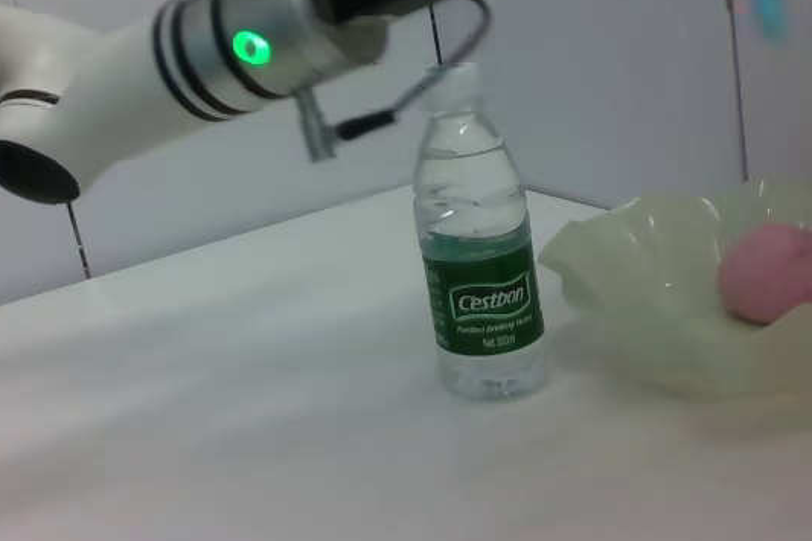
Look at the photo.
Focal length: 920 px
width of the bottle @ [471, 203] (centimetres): 6
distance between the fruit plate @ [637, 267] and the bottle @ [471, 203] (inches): 6
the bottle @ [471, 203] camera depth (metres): 0.47
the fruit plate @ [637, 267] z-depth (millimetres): 576
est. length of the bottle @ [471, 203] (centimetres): 18
